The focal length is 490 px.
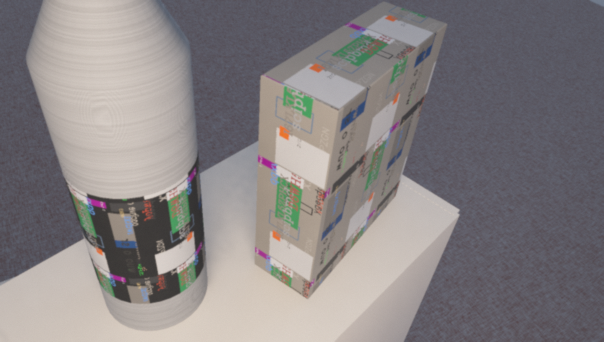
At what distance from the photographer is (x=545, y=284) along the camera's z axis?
2.022 metres

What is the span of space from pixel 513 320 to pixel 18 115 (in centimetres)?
253.5

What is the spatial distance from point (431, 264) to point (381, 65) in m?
0.299

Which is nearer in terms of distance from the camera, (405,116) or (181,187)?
(181,187)

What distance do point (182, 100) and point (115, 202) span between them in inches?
3.03

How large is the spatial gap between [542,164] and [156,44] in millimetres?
2718

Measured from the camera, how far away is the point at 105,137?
26.7 centimetres

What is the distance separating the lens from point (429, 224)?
519 millimetres

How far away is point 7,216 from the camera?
2045mm

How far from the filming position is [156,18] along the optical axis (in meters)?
0.259

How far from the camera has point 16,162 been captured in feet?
7.502

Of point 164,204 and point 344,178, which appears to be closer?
point 164,204

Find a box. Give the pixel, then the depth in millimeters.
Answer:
(337, 139), 320 millimeters

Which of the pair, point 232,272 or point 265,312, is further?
point 232,272

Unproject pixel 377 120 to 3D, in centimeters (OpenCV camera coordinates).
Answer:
(5.7, -3.8, 37.0)

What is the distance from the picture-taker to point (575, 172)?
2.585 metres

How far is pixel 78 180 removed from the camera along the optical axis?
295mm

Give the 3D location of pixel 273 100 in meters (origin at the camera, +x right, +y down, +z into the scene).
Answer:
(-0.019, -0.047, 0.329)
